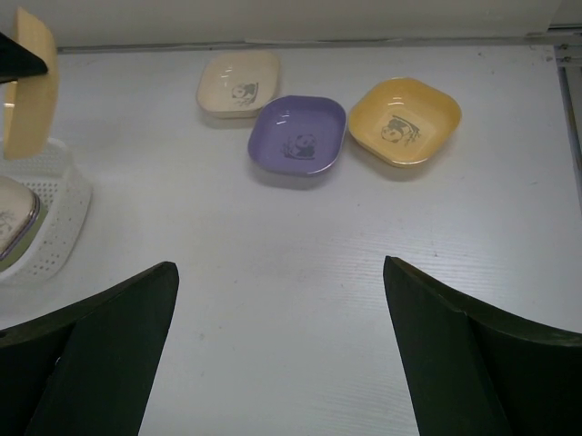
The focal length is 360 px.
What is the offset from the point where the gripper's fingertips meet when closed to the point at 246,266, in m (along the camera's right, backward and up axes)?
(-0.059, -0.351, -0.045)

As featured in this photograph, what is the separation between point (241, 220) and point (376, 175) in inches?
8.22

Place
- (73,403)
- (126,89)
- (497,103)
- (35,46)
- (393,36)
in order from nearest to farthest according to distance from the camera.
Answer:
(73,403) → (35,46) → (497,103) → (393,36) → (126,89)

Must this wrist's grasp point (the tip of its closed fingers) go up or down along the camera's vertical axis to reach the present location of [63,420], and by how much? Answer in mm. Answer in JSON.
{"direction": "down", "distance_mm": 24}

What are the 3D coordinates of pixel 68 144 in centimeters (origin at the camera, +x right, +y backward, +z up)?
(-42.1, -66.7, 14.2)

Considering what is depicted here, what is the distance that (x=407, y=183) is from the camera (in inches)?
20.23

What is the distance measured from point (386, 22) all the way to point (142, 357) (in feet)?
2.275

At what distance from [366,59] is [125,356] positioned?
64.8 centimetres

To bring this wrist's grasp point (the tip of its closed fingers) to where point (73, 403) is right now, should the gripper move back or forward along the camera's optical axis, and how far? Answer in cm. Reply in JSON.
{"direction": "back", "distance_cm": 7.0}

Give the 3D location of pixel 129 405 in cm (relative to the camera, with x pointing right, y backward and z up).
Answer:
(-4.8, -10.5, -5.4)

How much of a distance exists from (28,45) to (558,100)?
26.63 inches

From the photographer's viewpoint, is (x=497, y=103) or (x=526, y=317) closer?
(x=526, y=317)

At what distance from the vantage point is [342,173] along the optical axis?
539mm

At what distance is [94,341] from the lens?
0.285 ft

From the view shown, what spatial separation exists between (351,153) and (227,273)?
0.844 feet

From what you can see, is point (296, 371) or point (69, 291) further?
point (69, 291)

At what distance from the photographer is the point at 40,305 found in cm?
52.9

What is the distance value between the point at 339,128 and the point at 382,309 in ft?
0.913

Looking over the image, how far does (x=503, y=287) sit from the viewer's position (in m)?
0.433

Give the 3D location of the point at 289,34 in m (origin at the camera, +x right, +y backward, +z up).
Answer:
(-0.006, -0.695, 0.361)

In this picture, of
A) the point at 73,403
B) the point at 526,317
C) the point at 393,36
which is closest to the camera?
the point at 73,403

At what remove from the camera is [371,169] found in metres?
0.534

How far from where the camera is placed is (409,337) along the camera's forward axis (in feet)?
0.384

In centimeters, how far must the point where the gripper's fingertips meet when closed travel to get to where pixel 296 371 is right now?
32.5

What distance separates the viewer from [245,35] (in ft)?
2.336

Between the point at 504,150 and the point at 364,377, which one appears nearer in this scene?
the point at 364,377

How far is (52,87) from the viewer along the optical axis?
357 mm
